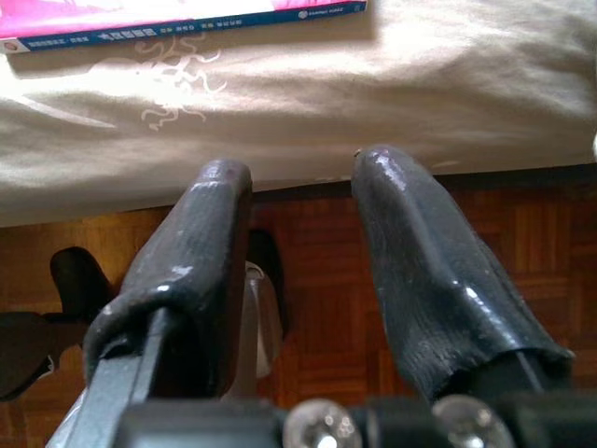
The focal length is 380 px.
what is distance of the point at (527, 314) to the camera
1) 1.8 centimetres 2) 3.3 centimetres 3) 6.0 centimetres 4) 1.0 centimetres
3
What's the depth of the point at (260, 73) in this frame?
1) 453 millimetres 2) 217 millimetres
2
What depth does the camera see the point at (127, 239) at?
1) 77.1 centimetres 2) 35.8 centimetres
1
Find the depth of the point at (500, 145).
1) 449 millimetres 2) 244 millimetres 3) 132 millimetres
2
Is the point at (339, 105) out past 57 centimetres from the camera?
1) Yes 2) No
2
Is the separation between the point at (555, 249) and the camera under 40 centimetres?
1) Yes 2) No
2
